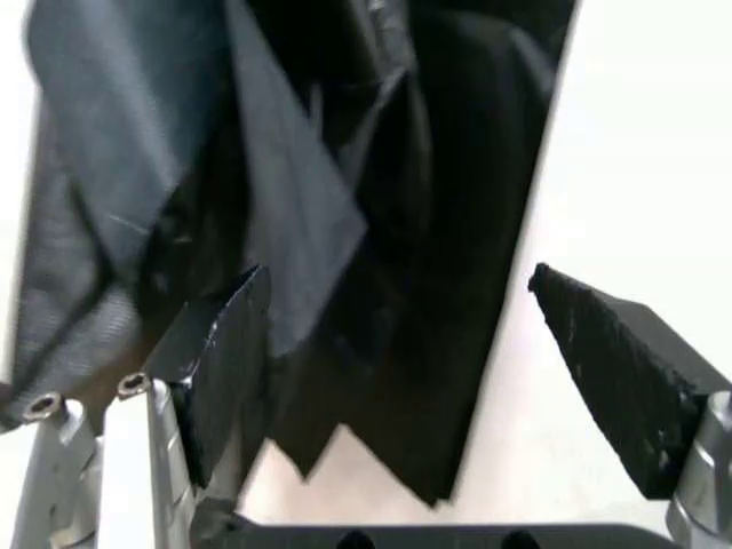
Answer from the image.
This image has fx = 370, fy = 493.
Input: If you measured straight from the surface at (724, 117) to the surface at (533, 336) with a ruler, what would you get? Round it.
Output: about 0.14 meters
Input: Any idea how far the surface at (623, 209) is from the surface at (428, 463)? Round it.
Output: about 0.18 meters
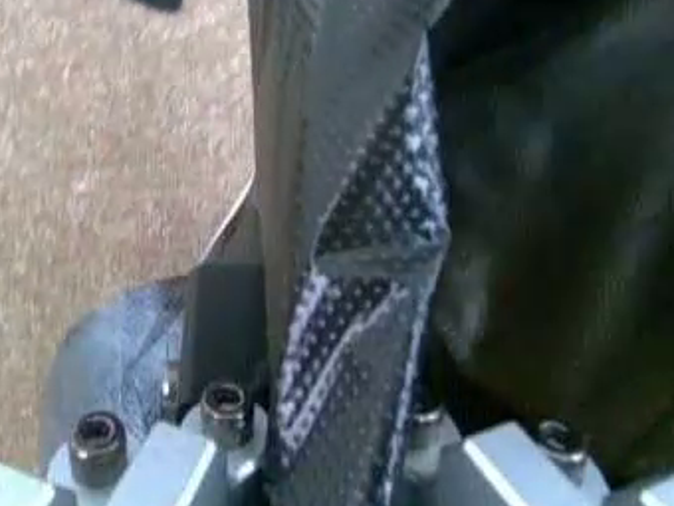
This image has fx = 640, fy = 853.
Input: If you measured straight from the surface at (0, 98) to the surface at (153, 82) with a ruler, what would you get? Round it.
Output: about 0.10 meters
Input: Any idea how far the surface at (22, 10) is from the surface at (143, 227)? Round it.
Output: about 0.14 meters
